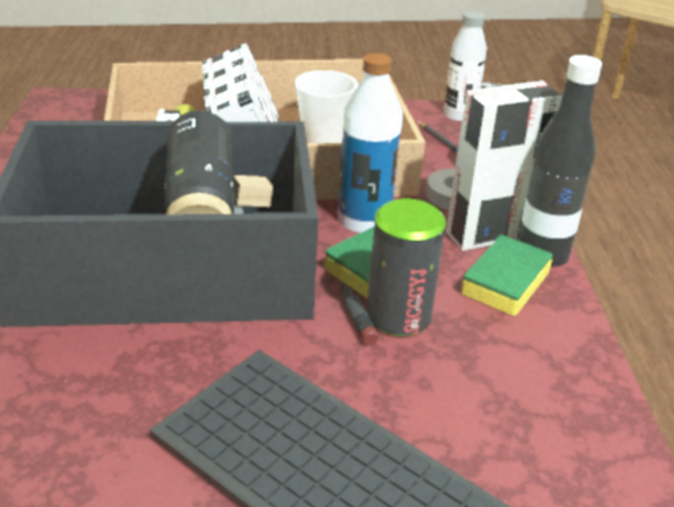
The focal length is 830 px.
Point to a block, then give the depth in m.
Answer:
(252,190), 0.854 m

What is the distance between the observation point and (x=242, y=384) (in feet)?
2.390

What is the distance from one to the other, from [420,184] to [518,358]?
0.327 m

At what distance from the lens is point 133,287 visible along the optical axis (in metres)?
0.782

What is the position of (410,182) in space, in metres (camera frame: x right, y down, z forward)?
(0.091, -0.087, 1.019)

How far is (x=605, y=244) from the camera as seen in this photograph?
227.4 cm

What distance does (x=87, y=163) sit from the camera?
912 millimetres

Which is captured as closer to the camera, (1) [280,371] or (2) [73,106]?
(1) [280,371]

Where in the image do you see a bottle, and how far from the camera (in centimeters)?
(369, 146), 89.2 centimeters

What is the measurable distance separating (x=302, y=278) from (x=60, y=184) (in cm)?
32.2

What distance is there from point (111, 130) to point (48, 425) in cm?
33.7

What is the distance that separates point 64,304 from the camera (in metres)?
0.786

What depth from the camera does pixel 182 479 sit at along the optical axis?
66.2 centimetres

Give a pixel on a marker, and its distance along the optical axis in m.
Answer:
[359,317], 0.809 m

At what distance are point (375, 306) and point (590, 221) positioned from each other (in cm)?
171.9

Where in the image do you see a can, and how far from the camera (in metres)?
(404,266), 0.760 metres

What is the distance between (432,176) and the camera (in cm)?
103.4

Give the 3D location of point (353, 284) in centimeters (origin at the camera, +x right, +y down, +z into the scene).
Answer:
(1.7, 3.2, 86.5)

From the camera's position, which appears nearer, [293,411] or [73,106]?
[293,411]

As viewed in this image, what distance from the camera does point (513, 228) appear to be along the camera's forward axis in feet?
3.115
